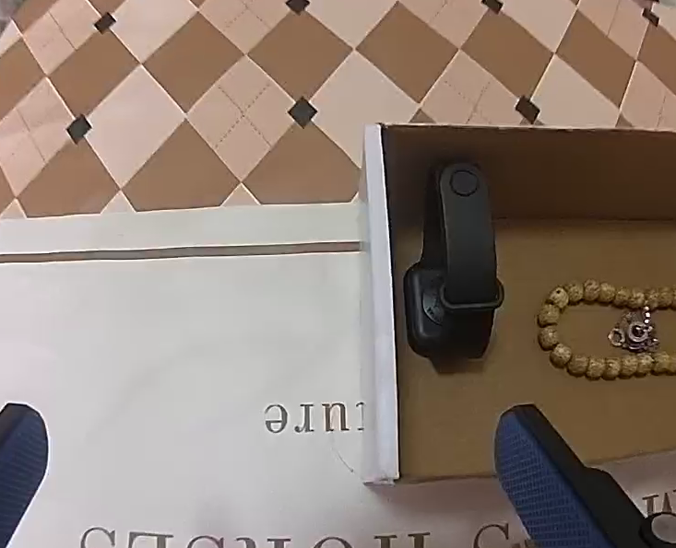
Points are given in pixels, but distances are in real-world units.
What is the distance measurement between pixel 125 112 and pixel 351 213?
0.135m

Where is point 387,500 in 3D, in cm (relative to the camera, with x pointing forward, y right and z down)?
(21.5, 2.2, 9.1)

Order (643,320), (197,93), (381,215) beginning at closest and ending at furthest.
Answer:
(381,215), (643,320), (197,93)

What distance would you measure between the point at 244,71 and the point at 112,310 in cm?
14.7

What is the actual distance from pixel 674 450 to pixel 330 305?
17.6 cm

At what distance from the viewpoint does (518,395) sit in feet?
0.753

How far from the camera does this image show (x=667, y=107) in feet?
0.960

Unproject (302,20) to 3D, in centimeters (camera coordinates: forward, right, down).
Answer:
(30.6, -1.8, -14.7)

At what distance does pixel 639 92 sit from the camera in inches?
11.63

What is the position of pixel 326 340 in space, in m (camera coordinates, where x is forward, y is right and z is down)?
(0.239, -0.004, 0.028)

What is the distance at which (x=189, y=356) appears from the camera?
9.21 inches

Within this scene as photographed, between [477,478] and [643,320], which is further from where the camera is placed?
[643,320]

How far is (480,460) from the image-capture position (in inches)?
8.68

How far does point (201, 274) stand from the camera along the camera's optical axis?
0.248 meters

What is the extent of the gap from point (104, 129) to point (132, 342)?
0.120 meters

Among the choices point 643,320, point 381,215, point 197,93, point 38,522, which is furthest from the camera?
point 197,93

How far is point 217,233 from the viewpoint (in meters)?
0.256

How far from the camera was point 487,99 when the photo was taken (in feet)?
0.943

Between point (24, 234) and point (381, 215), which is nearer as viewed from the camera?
point (381, 215)

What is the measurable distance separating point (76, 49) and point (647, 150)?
0.314 metres

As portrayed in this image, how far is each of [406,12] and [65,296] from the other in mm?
247

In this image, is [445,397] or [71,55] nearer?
[445,397]

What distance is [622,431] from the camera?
0.737 ft
